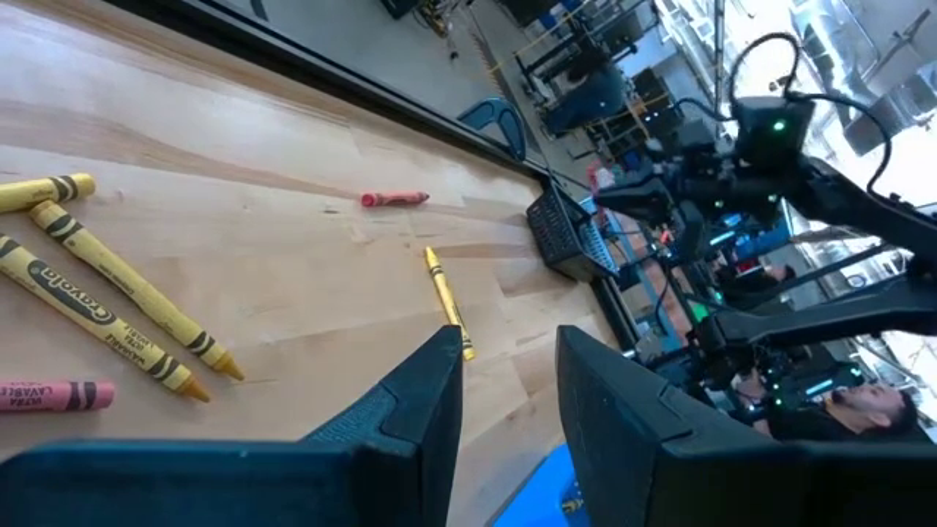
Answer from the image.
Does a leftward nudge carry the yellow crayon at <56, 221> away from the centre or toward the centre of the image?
away from the centre
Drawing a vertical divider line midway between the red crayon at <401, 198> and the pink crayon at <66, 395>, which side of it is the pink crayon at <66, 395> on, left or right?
left
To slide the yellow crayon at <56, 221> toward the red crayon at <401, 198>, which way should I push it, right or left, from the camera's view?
right
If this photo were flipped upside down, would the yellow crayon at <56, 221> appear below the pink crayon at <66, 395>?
yes
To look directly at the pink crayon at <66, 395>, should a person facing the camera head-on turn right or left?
right
